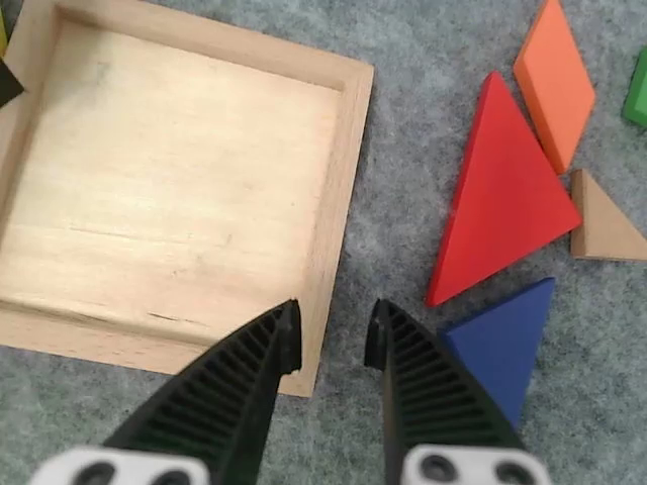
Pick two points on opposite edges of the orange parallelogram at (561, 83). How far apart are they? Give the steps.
Real size ≈ 3.0 cm
Opposite edges: (523, 98), (588, 74)
Apparent size = √((588 − 523)² + (98 − 74)²) = 69 px
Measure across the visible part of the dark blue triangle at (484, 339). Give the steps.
Real size ≈ 3.4 cm
Opposite edges: (444, 329), (536, 353)
Apparent size = √((536 − 444)² + (353 − 329)²) = 95 px
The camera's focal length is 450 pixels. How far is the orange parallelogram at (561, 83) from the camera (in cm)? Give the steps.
Distance from the camera = focal length × real size / apparent size = 450 × 3.0 / 69 = 19.6 cm
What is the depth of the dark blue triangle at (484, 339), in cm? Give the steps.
Distance from the camera = focal length × real size / apparent size = 450 × 3.4 / 95 = 16.1 cm
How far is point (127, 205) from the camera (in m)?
0.158
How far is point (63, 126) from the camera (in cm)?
15.9
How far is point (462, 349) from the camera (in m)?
0.162
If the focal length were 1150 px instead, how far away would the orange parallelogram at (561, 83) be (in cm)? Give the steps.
Distance from the camera = focal length × real size / apparent size = 1150 × 3.0 / 69 = 50.0 cm
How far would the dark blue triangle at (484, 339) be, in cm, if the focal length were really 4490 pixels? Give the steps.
Distance from the camera = focal length × real size / apparent size = 4490 × 3.4 / 95 = 160.7 cm
